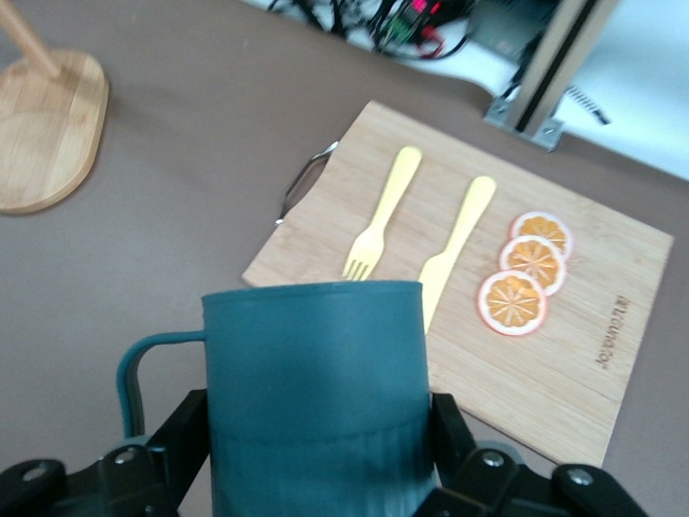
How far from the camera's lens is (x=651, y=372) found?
14.07 inches

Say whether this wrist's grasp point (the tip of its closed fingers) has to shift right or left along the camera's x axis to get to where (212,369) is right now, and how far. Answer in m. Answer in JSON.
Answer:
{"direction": "left", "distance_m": 0.030}

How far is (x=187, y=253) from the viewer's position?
0.40m

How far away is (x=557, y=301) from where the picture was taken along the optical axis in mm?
367

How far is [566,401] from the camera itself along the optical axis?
0.34m

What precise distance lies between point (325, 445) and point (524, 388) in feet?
0.92

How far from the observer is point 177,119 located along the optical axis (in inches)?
18.39

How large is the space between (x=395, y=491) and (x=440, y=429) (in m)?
0.02

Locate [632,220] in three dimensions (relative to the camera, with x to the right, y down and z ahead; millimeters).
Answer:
(274, -41, 397)

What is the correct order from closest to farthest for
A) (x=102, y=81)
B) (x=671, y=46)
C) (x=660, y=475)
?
(x=660, y=475) < (x=102, y=81) < (x=671, y=46)

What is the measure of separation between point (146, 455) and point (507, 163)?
423 mm

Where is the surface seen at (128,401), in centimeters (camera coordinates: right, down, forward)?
(-6.9, 4.4, 13.1)

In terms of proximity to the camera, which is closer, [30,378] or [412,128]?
[30,378]

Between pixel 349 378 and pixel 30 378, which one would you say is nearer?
pixel 349 378

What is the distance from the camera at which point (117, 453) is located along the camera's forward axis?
0.367ft

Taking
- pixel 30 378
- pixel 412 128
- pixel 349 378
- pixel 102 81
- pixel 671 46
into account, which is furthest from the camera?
pixel 671 46

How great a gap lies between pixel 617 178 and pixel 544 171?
0.08m

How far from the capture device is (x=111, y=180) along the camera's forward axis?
0.44 m

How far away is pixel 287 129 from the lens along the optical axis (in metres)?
0.46

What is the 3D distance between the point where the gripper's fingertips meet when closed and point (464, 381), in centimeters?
20.9

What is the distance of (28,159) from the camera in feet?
1.43

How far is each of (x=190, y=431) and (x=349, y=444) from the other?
54mm

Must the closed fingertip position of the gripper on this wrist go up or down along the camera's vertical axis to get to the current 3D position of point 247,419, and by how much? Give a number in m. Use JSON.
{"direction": "up", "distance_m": 0.020}

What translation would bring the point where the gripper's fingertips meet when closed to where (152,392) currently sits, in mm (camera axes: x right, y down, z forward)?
(-156, 48, 188)

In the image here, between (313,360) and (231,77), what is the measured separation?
472 mm

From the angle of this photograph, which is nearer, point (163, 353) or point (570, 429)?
point (570, 429)

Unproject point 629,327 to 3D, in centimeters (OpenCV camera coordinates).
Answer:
(24.4, 5.6, 35.8)
